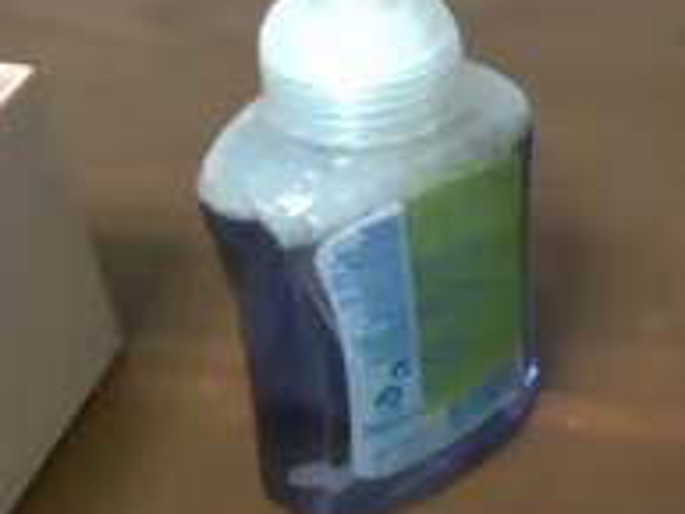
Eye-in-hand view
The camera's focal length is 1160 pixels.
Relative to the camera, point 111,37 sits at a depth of 0.544 meters.
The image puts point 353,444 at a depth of 0.286 meters.
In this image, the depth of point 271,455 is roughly 0.301 meters.
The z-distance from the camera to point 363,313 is 0.265 meters.
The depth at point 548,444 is 0.315 meters.
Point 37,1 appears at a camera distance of 0.579 meters.
